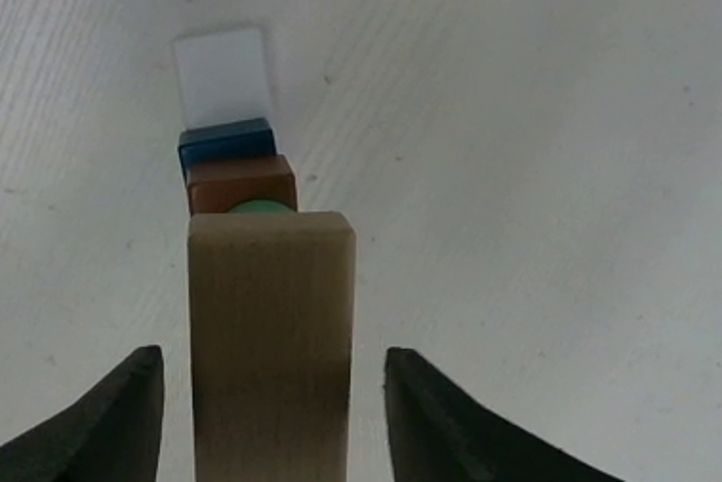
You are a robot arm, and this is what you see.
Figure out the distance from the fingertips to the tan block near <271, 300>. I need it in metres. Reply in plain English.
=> About 0.019 m from the tan block near <271, 300>.
